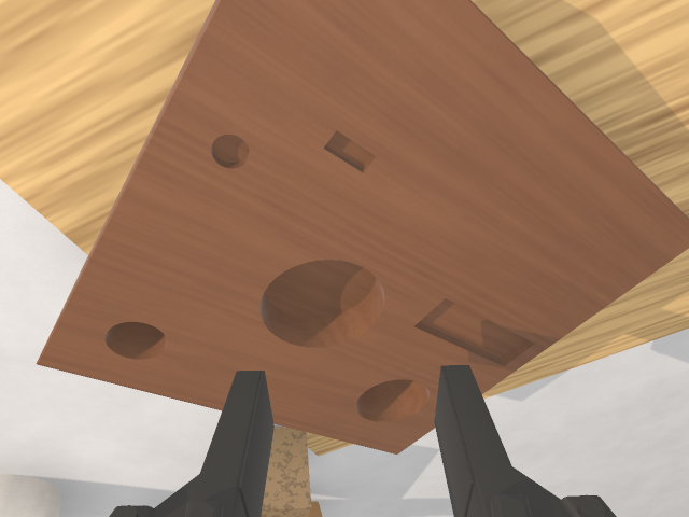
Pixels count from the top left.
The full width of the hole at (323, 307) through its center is 4.9 cm.
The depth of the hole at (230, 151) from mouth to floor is 0.4 cm.
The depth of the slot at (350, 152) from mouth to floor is 0.3 cm.
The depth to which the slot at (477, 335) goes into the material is 0.5 cm.
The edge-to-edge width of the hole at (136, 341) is 2.2 cm.
